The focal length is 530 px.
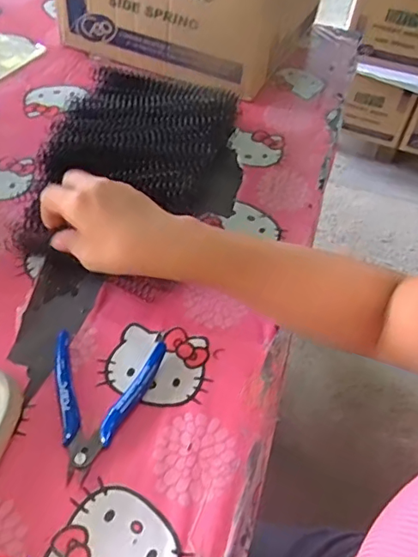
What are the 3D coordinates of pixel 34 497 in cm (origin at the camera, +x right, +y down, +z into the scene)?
(-11.9, 14.9, 36.5)

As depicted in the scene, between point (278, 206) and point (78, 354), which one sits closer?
point (78, 354)

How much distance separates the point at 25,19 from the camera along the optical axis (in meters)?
0.840

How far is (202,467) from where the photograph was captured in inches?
15.19

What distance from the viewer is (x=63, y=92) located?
0.702 meters

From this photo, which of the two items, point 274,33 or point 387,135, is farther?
point 387,135

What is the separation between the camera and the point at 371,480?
1.356 meters

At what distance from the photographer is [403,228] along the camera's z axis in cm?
180.6

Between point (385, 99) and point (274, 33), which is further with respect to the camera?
point (385, 99)

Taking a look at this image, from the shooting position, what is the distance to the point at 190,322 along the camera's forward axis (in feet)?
1.545

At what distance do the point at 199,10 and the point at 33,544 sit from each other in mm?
599

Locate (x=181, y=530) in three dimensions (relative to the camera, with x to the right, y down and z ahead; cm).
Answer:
(-1.8, 16.9, 35.9)

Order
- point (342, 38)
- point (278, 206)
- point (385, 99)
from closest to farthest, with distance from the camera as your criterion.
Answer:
1. point (278, 206)
2. point (342, 38)
3. point (385, 99)

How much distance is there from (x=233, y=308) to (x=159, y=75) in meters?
0.415

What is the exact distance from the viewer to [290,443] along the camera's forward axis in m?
1.359

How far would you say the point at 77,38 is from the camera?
0.756m

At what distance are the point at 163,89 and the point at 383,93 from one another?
4.704 feet

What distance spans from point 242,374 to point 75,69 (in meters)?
0.531

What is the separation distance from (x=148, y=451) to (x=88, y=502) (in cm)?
5.3

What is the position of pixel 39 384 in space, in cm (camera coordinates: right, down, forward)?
(-13.3, 8.4, 42.0)

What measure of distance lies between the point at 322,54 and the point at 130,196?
0.539 metres

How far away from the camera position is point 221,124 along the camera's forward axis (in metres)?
0.576

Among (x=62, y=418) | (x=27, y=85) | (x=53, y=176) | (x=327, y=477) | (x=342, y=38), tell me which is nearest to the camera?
(x=62, y=418)
